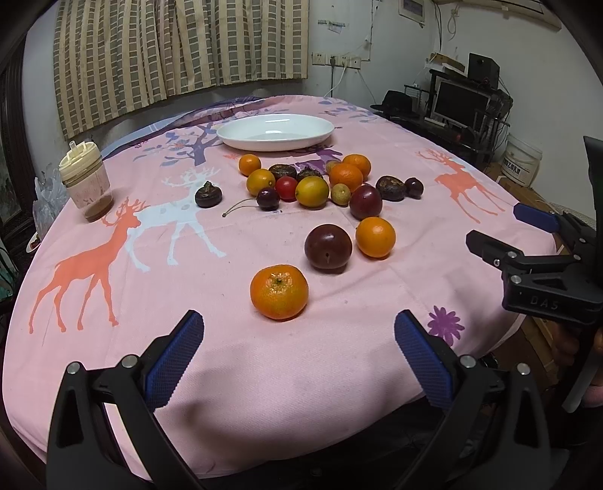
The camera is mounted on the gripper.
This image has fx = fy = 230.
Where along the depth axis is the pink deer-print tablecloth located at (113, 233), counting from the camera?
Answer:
24.5 cm.
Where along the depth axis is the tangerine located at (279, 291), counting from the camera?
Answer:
15.8 cm.
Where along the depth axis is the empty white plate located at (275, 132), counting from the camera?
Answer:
50.2 cm.
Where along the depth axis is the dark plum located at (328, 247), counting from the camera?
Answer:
18.8 cm.
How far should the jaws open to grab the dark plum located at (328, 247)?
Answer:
4.0 cm.
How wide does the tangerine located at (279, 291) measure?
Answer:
4.2 cm.
